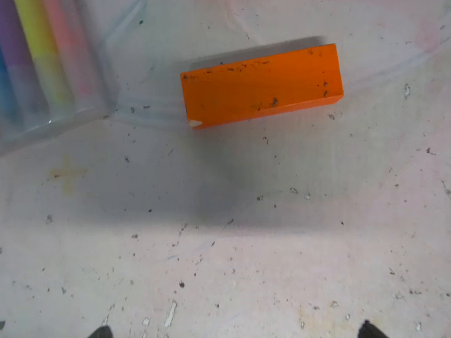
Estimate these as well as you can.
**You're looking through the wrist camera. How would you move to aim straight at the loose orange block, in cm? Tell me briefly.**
You'd go 1.5 centimetres to the right and 6.6 centimetres up.

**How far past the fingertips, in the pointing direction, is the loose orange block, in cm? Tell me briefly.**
9.3 centimetres in the pointing direction.

